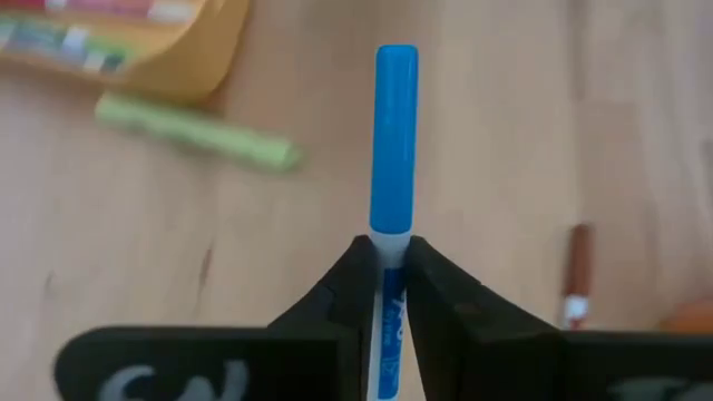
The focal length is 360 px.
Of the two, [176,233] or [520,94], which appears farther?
[520,94]

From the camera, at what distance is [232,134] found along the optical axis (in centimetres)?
21.9

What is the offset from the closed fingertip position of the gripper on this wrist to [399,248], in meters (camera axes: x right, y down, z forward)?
(0.001, -0.005, -0.007)

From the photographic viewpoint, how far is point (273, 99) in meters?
0.24

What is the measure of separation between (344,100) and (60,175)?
18.3cm

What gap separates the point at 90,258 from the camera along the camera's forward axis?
8.36 inches

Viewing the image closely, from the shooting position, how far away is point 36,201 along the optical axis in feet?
0.71

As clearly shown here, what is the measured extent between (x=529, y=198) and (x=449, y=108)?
0.264 feet

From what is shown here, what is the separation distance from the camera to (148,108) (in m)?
0.22

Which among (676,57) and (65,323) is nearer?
(65,323)

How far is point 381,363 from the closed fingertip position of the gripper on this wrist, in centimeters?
3.2

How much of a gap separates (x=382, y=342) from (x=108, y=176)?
0.20 metres

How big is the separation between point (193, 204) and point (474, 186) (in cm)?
17.9

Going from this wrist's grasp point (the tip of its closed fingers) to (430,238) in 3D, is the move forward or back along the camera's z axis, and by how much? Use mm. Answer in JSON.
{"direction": "forward", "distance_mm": 120}

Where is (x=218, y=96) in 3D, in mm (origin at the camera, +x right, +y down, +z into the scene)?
(-91, -69, 236)

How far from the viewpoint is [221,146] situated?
0.22 meters

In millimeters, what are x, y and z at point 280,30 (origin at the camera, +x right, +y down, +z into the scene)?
(-53, -118, 247)

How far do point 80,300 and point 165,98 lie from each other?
12.8cm

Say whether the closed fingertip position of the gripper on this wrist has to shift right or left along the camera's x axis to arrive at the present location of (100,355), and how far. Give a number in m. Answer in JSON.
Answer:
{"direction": "left", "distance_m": 0.035}

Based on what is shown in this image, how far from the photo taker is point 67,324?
205 mm

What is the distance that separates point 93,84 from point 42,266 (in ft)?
0.37

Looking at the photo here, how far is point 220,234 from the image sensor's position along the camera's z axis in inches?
8.68

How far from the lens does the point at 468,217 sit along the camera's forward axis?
9.19 inches

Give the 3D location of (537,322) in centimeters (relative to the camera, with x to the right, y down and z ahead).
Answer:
(3.1, 2.1, 6.2)
